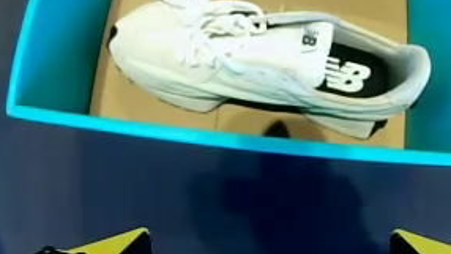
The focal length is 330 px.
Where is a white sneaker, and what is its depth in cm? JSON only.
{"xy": [197, 51], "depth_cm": 25.9}
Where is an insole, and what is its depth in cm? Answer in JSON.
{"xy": [355, 73], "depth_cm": 31.0}
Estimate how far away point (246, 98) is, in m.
0.270
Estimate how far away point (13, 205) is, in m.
0.309
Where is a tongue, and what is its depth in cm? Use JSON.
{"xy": [297, 49], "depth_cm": 24.2}
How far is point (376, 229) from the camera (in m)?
0.348
